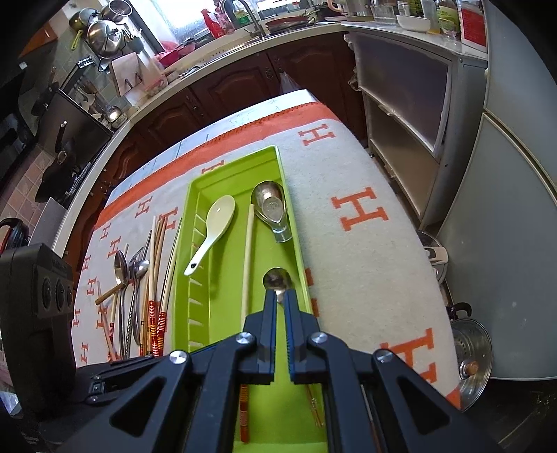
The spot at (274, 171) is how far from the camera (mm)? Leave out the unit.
244

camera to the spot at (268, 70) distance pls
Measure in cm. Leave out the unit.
69.7

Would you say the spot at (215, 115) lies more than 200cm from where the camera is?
no

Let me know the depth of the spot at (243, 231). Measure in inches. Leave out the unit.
9.2

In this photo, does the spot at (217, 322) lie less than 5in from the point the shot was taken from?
no

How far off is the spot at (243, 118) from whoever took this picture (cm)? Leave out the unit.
40.3

